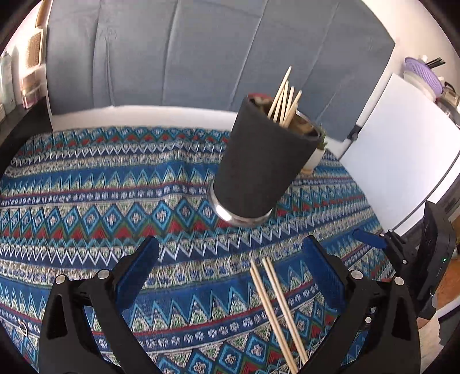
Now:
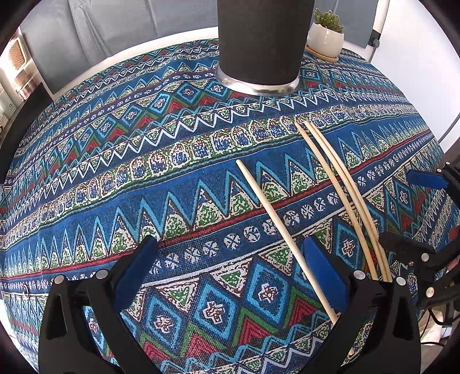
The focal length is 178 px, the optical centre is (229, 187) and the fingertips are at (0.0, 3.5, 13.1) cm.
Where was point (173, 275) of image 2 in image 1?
[176, 348]
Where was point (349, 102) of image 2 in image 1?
[307, 229]
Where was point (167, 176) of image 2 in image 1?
[171, 289]
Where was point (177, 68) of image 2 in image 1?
[177, 174]
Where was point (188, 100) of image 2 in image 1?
[185, 222]
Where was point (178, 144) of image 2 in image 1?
[179, 266]
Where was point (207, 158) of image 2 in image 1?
[199, 280]
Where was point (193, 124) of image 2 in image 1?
[189, 249]
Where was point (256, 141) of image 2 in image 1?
[231, 272]
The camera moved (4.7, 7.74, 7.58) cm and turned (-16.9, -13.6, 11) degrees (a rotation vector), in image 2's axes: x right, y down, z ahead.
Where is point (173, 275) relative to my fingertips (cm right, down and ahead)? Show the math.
Match in image 1: (176, 348)
Lens distortion: large, but it has little effect on this depth
Without the rotation = (176, 348) rotated by (16.9, 13.6, -11) degrees = (246, 271)
Shift in x = 246 - 173 = 73 px
Pixels from centre = 246 - 229 = 17 px
Depth = (focal length × move right - pixels from centre × move ahead) / shift = (178 × 4.7 - 17 × 7.58) / 73 = (836.6 - 128.86) / 73 = 707.74 / 73 = 9.7 cm
Right of the camera ≈ -3.5 cm
Down from the camera ≈ 5.5 cm
From the fingertips = (right, down, depth) - fingertips = (-3.5, 5.5, 9.7) - (0.0, 3.5, 13.1) = (-3.5, 2.0, -3.4) cm
Is that point where the fingertips would close? maybe
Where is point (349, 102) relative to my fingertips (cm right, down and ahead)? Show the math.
Match in image 1: (307, 229)
Lens distortion: too large to triangulate
Depth ≈ 19.0 cm
Right of the camera ≈ 17.3 cm
Down from the camera ≈ -12.2 cm
From the fingertips = (right, down, depth) - fingertips = (17.3, -12.2, 19.0) - (0.0, 3.5, 13.1) = (17.3, -15.7, 5.9) cm
Is that point where the fingertips would close? no
